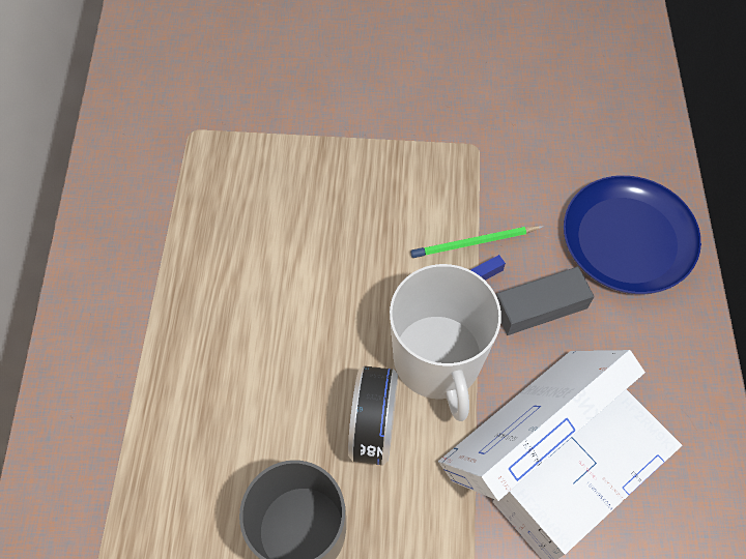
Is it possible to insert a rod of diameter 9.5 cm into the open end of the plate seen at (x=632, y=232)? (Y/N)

Y.

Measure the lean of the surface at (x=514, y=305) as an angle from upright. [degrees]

90 degrees.

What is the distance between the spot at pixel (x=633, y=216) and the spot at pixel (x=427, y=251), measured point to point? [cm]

22.6 cm.

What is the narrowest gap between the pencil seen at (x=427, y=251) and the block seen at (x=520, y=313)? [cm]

6.2 cm.

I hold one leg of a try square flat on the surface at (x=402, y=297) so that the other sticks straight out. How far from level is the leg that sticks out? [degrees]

3 degrees.

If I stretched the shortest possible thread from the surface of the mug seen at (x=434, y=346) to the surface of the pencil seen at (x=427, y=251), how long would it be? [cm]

6.6 cm.

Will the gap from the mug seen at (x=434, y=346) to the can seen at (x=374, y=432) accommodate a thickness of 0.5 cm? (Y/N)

Y.

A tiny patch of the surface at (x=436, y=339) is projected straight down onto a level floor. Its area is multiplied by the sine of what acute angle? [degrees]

90 degrees.

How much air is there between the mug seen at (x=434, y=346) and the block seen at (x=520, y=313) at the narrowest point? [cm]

2.8 cm.

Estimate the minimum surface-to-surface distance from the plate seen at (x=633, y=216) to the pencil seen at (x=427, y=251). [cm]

2.1 cm.

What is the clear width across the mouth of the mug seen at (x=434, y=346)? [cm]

9.2 cm.

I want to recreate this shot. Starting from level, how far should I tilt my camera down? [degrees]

64 degrees.

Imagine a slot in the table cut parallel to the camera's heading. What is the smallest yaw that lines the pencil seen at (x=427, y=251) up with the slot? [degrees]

78 degrees.

